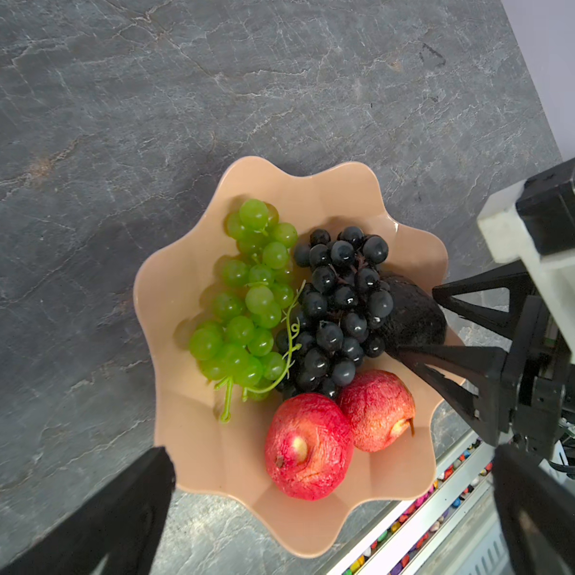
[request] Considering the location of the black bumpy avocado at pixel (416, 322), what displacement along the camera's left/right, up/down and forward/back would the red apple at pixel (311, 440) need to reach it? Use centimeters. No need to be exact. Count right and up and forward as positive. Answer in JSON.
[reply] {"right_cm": 8, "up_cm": 6, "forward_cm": 5}
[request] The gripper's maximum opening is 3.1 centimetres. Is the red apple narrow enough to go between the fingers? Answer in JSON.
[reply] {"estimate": false}
